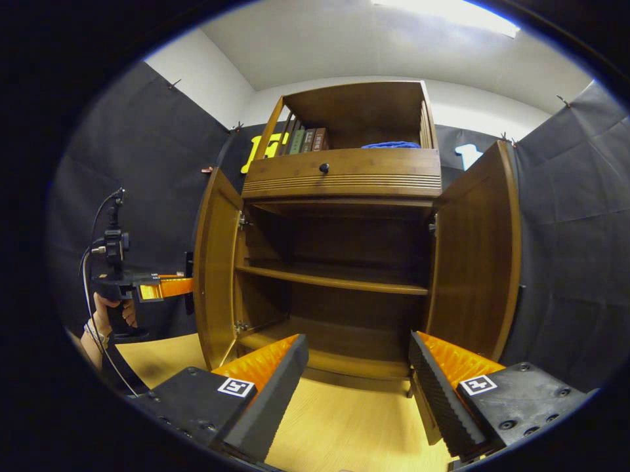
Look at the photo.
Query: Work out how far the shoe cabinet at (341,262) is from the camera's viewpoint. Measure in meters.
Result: 0.812
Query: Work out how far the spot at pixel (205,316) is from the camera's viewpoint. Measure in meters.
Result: 0.394
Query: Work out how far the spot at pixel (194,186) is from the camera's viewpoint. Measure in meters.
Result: 1.071
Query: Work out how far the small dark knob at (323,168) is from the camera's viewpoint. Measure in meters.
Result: 0.506
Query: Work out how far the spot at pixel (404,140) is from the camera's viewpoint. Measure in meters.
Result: 0.849
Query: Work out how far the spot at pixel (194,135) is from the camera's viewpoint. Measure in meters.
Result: 0.985
